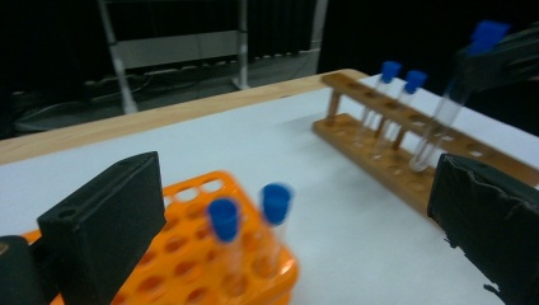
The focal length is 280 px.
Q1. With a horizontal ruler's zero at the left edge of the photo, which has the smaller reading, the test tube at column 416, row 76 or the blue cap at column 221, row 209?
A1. the blue cap

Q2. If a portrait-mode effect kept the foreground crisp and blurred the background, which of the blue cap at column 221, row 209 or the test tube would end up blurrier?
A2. the test tube

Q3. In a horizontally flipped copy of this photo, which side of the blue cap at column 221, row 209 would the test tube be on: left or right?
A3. left

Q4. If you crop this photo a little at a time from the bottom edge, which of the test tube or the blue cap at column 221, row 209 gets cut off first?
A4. the blue cap

